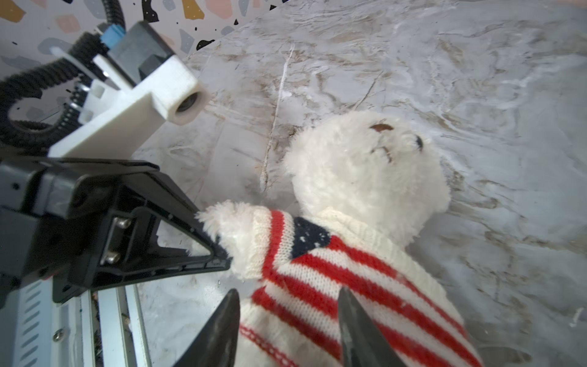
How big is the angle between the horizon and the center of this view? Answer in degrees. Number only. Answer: 60
